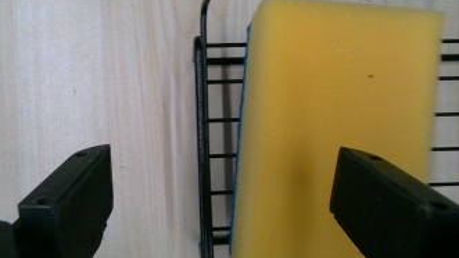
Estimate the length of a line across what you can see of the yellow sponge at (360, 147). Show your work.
Actual size ≈ 7.4 cm
Edge pixels: (240, 137), (429, 154)
Size in pixels = √((429 − 240)² + (154 − 137)²) = 190 px
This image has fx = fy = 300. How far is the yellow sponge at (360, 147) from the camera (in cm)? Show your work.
Depth = focal length × actual size / size in pixels = 300 × 7.4 / 190 = 11.7 cm
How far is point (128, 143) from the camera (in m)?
0.18
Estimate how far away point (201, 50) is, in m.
0.14
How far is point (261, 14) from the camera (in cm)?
11.7
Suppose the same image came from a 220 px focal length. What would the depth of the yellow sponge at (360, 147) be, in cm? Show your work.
Depth = focal length × actual size / size in pixels = 220 × 7.4 / 190 = 8.6 cm
